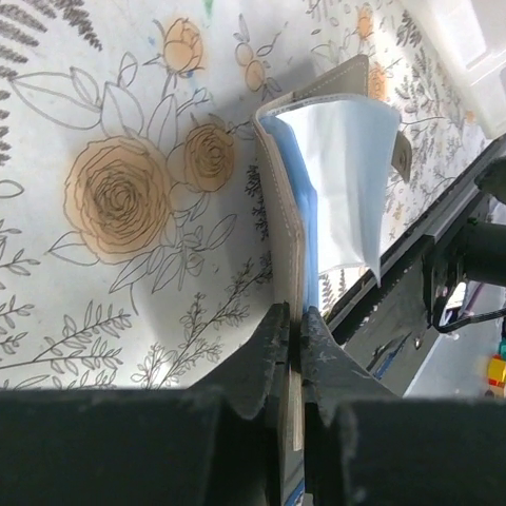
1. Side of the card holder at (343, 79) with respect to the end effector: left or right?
Right.
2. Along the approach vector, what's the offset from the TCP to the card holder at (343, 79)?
10.9 cm.
